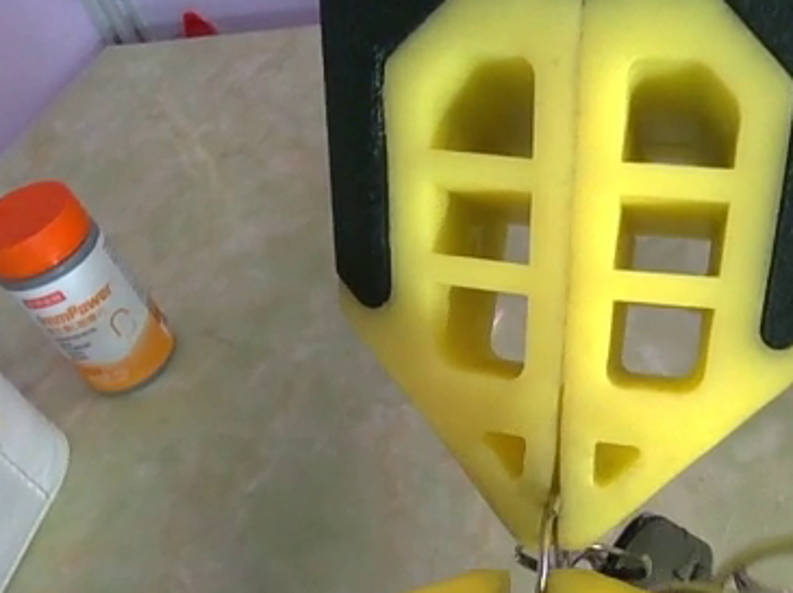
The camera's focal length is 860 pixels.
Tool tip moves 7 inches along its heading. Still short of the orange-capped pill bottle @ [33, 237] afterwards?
yes
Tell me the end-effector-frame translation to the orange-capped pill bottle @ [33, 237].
8.9 inches to the left, 3.8 inches down, 10.9 inches forward
